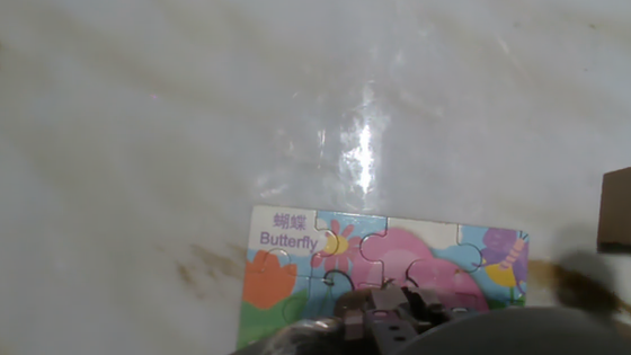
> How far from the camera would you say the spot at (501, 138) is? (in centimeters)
Its depth is about 22.6 cm.
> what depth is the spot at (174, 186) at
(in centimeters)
That's 23.1 cm.
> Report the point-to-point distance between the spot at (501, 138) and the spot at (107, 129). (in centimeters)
roughly 17.8 cm
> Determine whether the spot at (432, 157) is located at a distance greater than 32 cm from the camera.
Nope
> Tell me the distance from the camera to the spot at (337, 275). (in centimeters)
Maybe 22.2 cm.
